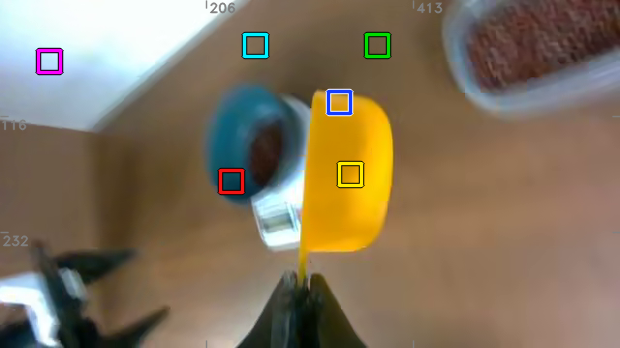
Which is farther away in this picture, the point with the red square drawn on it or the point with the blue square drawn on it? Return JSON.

{"value": "point with the red square drawn on it"}

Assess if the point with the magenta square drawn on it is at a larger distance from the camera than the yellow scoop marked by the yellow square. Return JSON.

{"value": true}

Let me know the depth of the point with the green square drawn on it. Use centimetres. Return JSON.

{"value_cm": 43.8}

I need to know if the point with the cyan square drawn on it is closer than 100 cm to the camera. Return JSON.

{"value": true}

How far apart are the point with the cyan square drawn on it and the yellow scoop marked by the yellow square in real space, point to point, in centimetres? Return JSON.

{"value_cm": 55.7}

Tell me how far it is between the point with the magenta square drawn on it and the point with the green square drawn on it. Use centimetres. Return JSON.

{"value_cm": 72.9}

